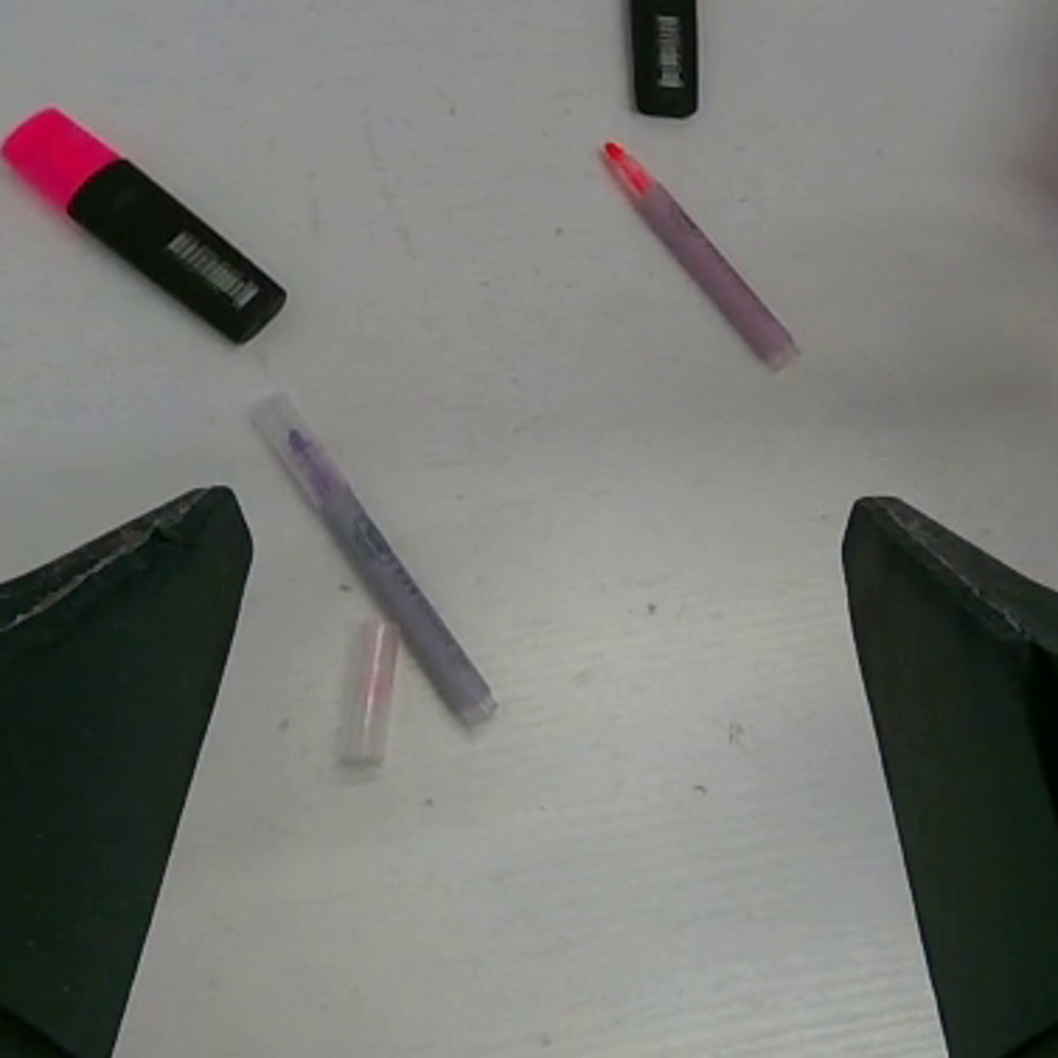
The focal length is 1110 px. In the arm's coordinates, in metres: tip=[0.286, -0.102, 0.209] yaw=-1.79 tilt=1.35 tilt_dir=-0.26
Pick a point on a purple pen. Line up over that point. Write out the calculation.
Purple pen: at (405, 593)
Going straight down, the gripper lands at: (447, 745)
Gap right in the picture ~ -0.015 m
Gap up in the picture ~ 0.043 m
Picture right, in the arm's axes = (cos(yaw), sin(yaw)) = (cos(-1.79), sin(-1.79)) = (-0.217, -0.976)
Picture up, in the arm's axes = (-sin(yaw), cos(yaw)) = (0.976, -0.217)
Move = gap right * picture right + gap up * picture up = -0.015 * (-0.217, -0.976) + 0.043 * (0.976, -0.217) = (0.045, 0.005) m
Goal = tip + move = (0.286, -0.102) + (0.045, 0.005) = (0.331, -0.097) m
Distance to move = sqrt(0.045**2 + 0.005**2) = 0.045 m
Lined up to begin with (within 0.02 m)? 0.045 >= 0.02, so no
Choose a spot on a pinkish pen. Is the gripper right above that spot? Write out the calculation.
Pinkish pen: at (700, 253)
Going straight down, the gripper lands at: (447, 745)
Gap right in the picture ~ 0.079 m
Gap up in the picture ~ 0.169 m
Picture right, in the arm's axes = (cos(yaw), sin(yaw)) = (cos(-1.79), sin(-1.79)) = (-0.217, -0.976)
Picture up, in the arm's axes = (-sin(yaw), cos(yaw)) = (0.976, -0.217)
Move = gap right * picture right + gap up * picture up = 0.079 * (-0.217, -0.976) + 0.169 * (0.976, -0.217) = (0.148, -0.114) m
Goal = tip + move = (0.286, -0.102) + (0.148, -0.114) = (0.434, -0.216) m
Distance to move = sqrt(0.148**2 + (-0.114)**2) = 0.187 m
Lined up (within 0.02 m)? 0.187 >= 0.02, so no
